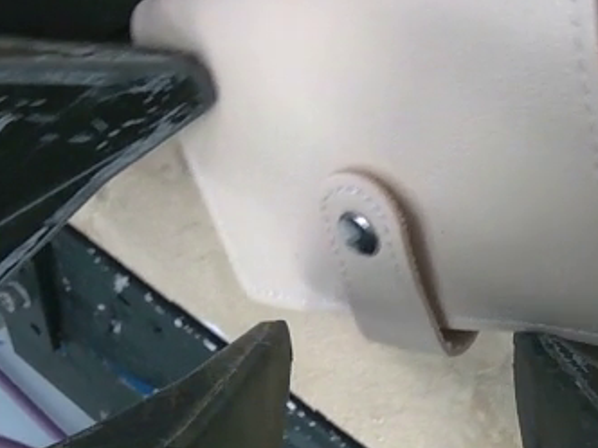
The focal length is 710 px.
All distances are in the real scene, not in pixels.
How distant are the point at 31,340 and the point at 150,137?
229 millimetres

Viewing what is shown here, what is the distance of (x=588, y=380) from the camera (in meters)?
0.099

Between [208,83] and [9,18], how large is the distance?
0.042 meters

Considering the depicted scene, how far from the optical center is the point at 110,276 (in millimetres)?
268

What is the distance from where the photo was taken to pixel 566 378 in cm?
10.1

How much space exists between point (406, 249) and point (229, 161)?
0.048 m

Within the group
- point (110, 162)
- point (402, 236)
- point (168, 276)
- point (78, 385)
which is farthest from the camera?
point (78, 385)

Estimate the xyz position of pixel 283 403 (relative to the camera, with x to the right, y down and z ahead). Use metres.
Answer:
(-0.003, 0.037, 0.146)

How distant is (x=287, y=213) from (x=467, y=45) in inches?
2.39

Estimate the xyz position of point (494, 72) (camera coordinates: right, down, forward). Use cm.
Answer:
(2.9, -2.2, 10.2)

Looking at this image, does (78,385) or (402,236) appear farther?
(78,385)

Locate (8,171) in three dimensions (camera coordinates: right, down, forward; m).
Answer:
(-0.053, -0.010, 0.141)

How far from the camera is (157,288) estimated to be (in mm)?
255

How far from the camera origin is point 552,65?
0.095m

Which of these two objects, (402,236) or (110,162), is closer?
(402,236)

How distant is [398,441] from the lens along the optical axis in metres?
0.203

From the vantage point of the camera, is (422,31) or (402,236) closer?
(422,31)

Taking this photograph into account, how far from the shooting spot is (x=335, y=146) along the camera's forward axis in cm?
13.1

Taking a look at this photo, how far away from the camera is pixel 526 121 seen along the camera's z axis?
102mm

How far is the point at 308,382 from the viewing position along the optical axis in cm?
22.0

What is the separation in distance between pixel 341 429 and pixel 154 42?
130 millimetres

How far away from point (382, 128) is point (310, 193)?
26 millimetres

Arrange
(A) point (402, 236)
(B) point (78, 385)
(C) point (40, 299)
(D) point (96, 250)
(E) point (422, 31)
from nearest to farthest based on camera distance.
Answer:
1. (E) point (422, 31)
2. (A) point (402, 236)
3. (D) point (96, 250)
4. (C) point (40, 299)
5. (B) point (78, 385)
